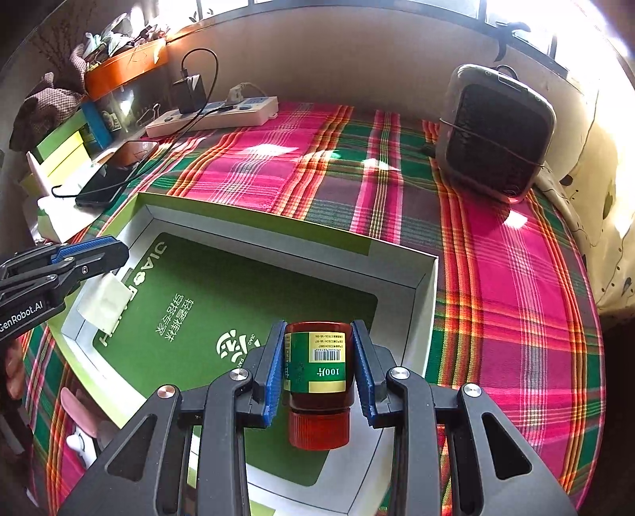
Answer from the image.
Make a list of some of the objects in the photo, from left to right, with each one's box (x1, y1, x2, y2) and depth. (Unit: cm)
1. green white cardboard box: [50, 193, 438, 516], 15.5 cm
2. white power strip: [146, 97, 278, 137], 28.7 cm
3. black power adapter: [171, 69, 207, 114], 28.9 cm

